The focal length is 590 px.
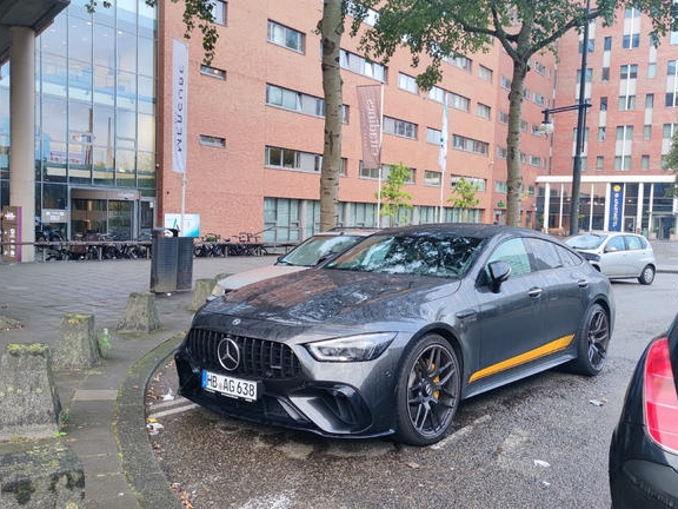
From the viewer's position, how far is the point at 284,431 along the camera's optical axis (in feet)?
14.4

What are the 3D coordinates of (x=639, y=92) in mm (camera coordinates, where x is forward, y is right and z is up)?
(60751, 30811, 16582)

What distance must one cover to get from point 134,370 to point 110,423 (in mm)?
1468

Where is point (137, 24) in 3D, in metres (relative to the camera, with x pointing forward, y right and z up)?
(26.06, -8.86, 10.10)

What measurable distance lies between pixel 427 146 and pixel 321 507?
42221mm

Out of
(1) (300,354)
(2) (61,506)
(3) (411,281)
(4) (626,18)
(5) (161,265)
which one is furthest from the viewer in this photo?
(4) (626,18)

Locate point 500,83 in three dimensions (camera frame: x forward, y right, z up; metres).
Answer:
(52.85, 14.42, 15.26)

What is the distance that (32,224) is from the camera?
19.0m

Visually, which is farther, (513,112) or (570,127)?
(570,127)

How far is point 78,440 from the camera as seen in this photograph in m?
3.99

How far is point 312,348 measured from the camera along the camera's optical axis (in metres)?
3.73

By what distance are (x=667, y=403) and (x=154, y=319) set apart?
22.3ft

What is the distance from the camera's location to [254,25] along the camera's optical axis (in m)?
29.9

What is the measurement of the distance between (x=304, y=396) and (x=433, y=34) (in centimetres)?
1727

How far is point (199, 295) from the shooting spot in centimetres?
929

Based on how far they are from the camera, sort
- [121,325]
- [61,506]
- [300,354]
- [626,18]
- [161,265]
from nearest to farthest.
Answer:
[61,506], [300,354], [121,325], [161,265], [626,18]

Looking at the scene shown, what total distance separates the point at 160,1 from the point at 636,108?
52.1 m

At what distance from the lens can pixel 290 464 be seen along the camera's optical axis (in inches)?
150

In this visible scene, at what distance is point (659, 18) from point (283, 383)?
1818 centimetres

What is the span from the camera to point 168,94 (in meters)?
26.4

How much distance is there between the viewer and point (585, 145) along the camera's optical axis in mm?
63697

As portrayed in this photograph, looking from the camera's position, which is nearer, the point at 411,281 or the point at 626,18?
the point at 411,281
